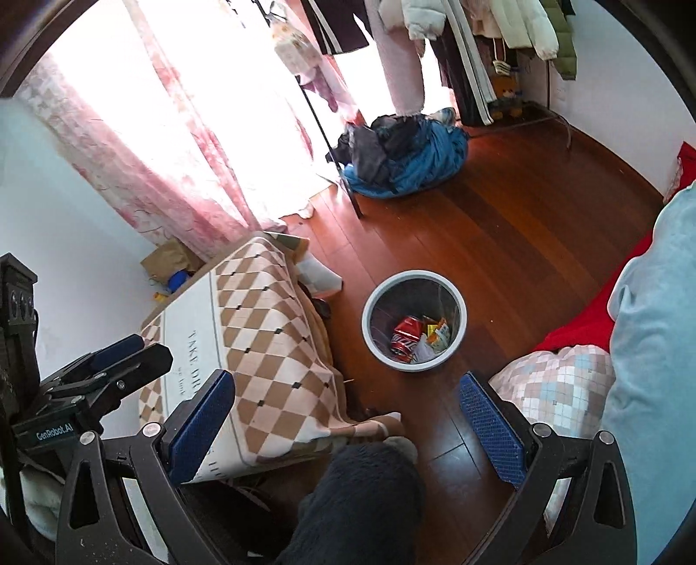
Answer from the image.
<question>what is distance of pixel (x=257, y=327) to the camera
In inches, please.</question>
<answer>21.1 inches</answer>
<question>quick q: pixel (x=135, y=302) farther from cam than pixel (x=146, y=269)?</question>
<answer>No</answer>
<question>Which one's further back, pixel (x=434, y=382) or pixel (x=241, y=184)?</question>
<answer>Pixel (x=241, y=184)</answer>
<question>In this photo, does pixel (x=241, y=171) lie less than 20 inches from the point the shot was taken from?</question>
<answer>No</answer>
